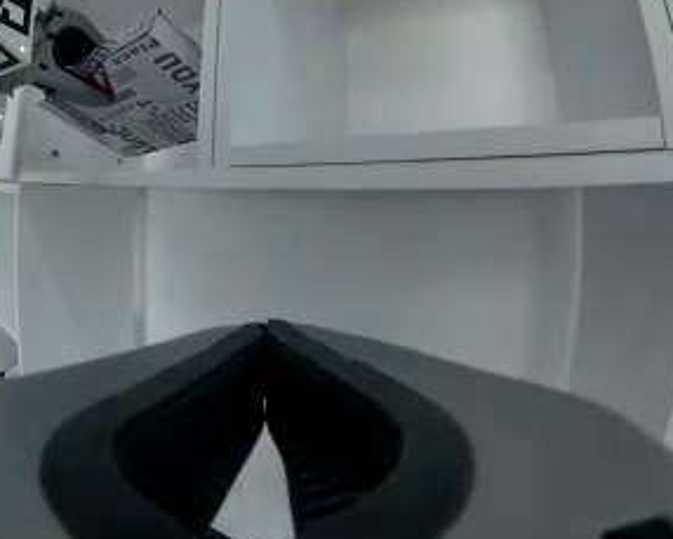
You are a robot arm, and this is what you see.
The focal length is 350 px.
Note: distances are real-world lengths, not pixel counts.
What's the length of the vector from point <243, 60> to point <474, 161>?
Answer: Approximately 18.1cm.
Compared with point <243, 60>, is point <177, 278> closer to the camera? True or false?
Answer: false
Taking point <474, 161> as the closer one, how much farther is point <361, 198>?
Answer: I'd say 27.4cm.
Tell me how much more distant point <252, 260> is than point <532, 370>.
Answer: That's about 11.8cm.
